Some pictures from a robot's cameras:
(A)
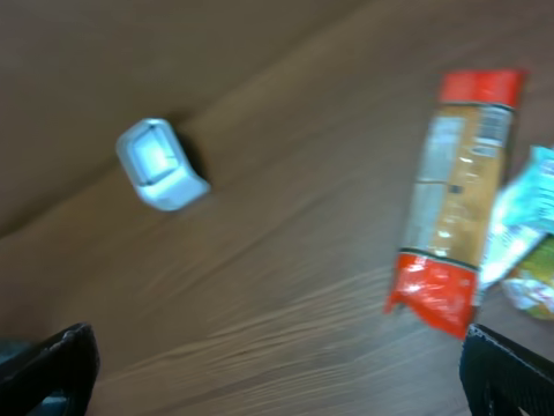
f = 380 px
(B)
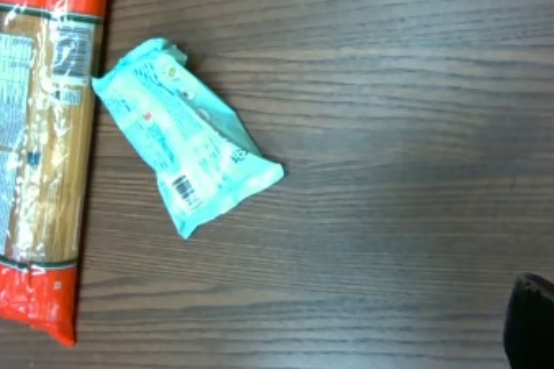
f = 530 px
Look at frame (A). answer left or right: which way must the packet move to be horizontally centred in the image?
left
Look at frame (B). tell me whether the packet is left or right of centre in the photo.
left
